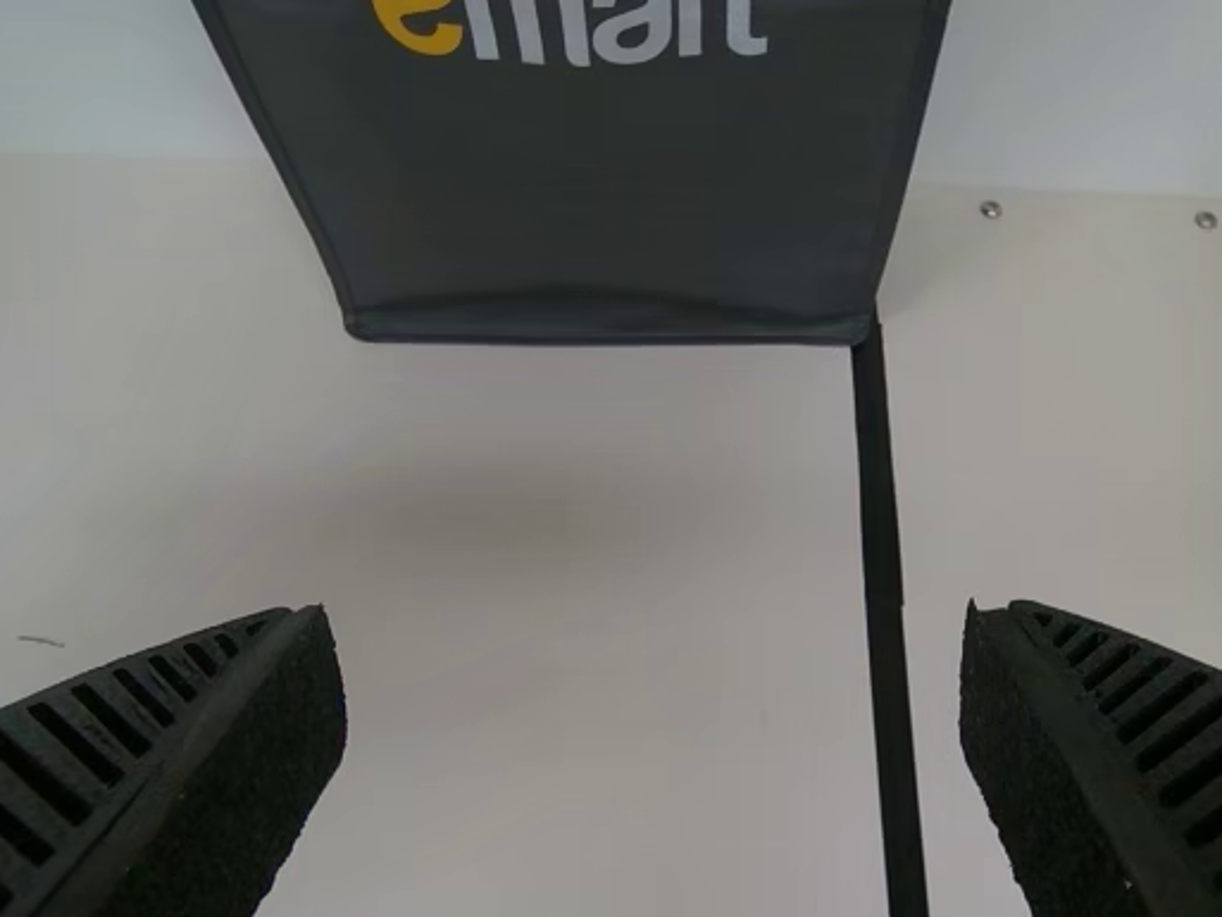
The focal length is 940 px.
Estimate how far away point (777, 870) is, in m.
0.415
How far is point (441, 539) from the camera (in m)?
0.476
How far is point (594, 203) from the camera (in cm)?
43.5
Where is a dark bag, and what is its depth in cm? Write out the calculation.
Position in the image: (508, 167)
Edges: (279, 171), (908, 171)
Span in pixels = 908 - 279 = 629 px
True span: about 29.0 cm
Depth = focal length * true span / span in pixels = 940 * 29.0 / 629 = 43.3 cm
